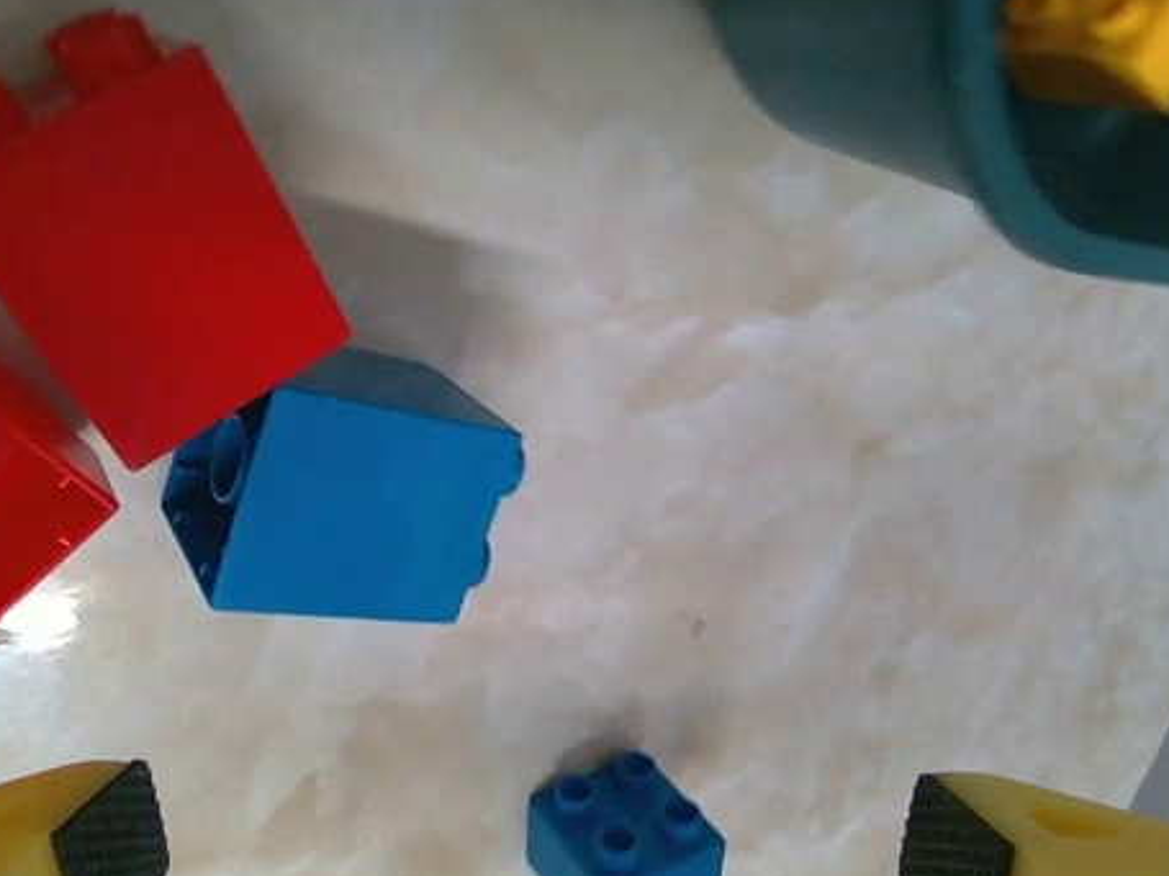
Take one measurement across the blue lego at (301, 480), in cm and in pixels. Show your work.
Real size ~ 5.2 cm
Edge pixels: (169, 473), (508, 493)
Apparent size = sqrt((508 - 169)**2 + (493 - 473)**2) = 340 px
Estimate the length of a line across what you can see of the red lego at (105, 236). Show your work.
Real size ~ 3.1 cm
Edge pixels: (5, 299), (252, 147)
Apparent size = sqrt((252 - 5)**2 + (299 - 147)**2) = 290 px
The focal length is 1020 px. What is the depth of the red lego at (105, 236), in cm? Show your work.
Depth = focal length * real size / apparent size = 1020 * 3.1 / 290 = 10.9 cm
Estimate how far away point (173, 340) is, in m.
0.115
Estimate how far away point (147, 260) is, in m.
0.111
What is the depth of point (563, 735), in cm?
22.3
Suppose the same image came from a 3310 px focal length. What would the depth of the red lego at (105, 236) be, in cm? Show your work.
Depth = focal length * real size / apparent size = 3310 * 3.1 / 290 = 35.4 cm
